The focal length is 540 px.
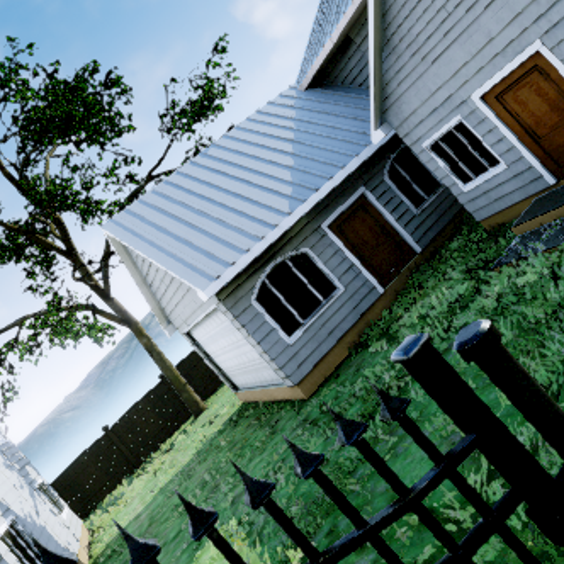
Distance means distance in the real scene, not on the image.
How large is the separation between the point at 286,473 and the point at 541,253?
18.3 feet

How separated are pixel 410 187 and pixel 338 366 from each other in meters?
5.23

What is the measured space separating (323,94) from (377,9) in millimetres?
6631

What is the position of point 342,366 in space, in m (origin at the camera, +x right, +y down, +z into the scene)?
(1.35, 1.85, 12.69)

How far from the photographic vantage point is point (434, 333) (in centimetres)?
961

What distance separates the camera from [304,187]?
43.5 ft

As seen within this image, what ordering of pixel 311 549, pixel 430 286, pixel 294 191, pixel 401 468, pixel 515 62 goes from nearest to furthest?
pixel 311 549 → pixel 401 468 → pixel 515 62 → pixel 430 286 → pixel 294 191

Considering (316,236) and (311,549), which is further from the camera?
(316,236)

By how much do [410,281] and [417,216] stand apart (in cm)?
189

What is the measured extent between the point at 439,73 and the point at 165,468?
1493 cm

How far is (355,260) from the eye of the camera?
44.2 feet

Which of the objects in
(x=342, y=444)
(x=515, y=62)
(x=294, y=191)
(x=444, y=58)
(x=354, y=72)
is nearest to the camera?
(x=342, y=444)

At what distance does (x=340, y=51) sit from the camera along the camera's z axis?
1563cm

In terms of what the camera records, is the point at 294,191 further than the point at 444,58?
Yes

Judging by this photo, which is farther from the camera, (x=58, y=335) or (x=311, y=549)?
(x=58, y=335)

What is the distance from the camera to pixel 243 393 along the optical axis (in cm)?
1685

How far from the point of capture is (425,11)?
9.48m

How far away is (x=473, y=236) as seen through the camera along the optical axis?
13.0 m

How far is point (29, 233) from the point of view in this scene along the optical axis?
822 inches

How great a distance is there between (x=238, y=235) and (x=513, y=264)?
6.03 meters

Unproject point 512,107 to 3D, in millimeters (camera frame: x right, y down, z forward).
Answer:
(4130, -3174, 9712)

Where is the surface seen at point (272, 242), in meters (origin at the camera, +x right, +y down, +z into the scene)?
(-0.23, -0.99, 12.67)

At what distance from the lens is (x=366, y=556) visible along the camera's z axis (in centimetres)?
603
